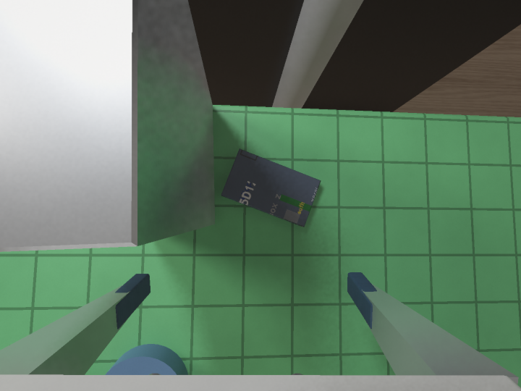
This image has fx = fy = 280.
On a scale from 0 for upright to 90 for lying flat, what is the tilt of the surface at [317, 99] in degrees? 0°
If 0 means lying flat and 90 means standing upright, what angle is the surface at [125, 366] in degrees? 0°
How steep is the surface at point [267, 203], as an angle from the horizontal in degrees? 0°
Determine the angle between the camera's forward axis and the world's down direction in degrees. 6°
